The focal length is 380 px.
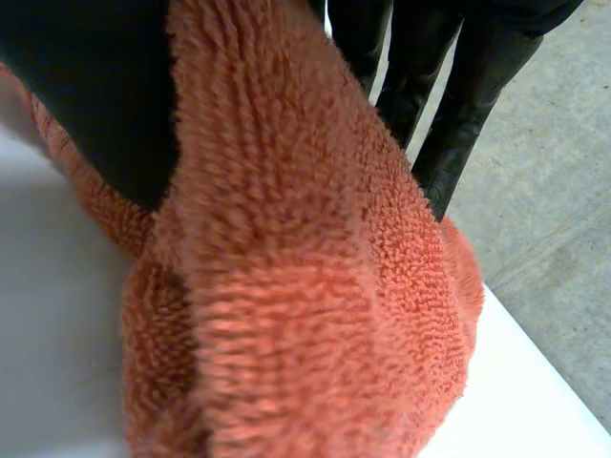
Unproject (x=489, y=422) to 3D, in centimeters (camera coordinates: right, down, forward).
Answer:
(10.7, 11.2, 21.2)

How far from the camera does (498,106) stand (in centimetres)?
63.9

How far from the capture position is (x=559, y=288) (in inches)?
21.51

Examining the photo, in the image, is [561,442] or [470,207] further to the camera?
[470,207]

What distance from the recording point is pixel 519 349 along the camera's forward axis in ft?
1.401

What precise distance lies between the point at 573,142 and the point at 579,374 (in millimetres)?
338

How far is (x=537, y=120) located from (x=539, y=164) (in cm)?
7.4

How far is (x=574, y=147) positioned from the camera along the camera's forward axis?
564mm

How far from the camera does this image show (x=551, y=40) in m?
0.607

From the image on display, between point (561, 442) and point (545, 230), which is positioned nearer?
point (561, 442)

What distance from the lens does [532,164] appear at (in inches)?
23.43

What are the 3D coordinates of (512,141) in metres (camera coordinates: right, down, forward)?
(0.348, -0.140, 0.618)

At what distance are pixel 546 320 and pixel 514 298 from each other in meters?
0.051

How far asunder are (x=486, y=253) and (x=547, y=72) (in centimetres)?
30.9

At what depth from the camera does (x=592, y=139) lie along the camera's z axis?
553mm

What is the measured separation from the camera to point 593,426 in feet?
1.413

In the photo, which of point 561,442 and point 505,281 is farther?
point 505,281
